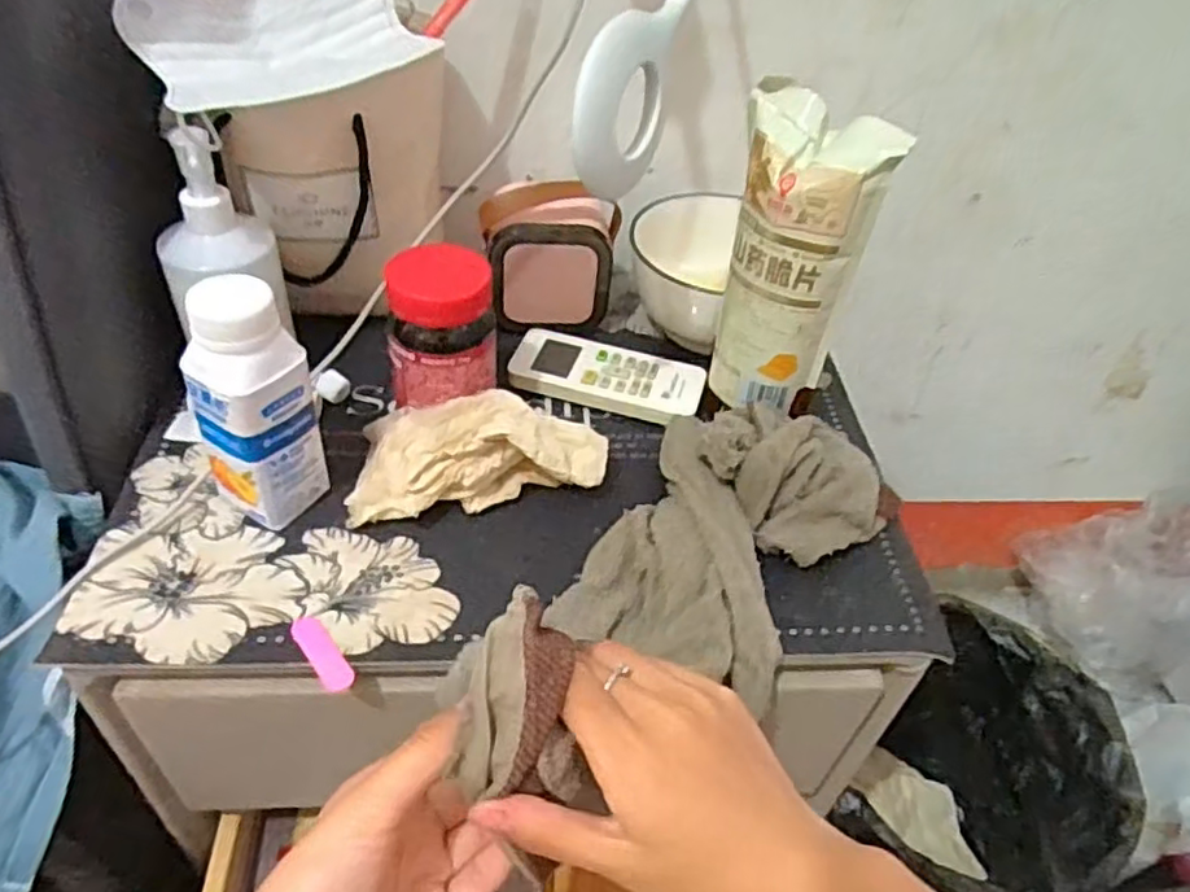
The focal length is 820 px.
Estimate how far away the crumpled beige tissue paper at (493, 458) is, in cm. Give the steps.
Edges: (344, 502), (608, 441)
Actual span parallel to the image plane ≈ 16.0 cm
Span in the image = √((608 - 344)² + (502 - 441)²) = 271 px
Distance = focal length × actual span / span in the image = 820 × 16.0 / 271 = 48.4 cm
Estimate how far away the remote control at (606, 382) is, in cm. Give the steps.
Edges: (511, 357), (700, 402)
Actual span parallel to the image plane ≈ 13.4 cm
Span in the image = √((700 - 511)² + (402 - 357)²) = 194 px
Distance = focal length × actual span / span in the image = 820 × 13.4 / 194 = 56.6 cm
